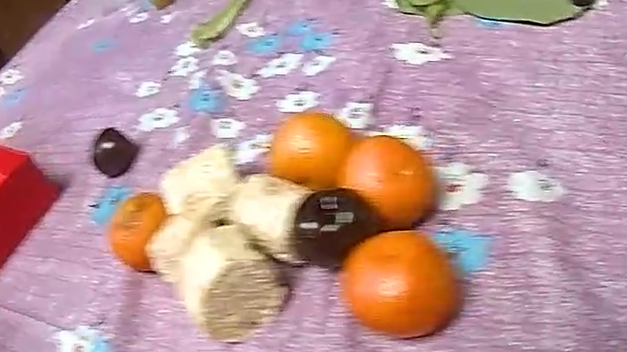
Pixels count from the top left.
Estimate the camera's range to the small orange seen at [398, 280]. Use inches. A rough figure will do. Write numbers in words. six inches
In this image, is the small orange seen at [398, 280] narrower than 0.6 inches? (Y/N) N
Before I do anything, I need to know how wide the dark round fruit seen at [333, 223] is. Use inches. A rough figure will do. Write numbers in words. one inch
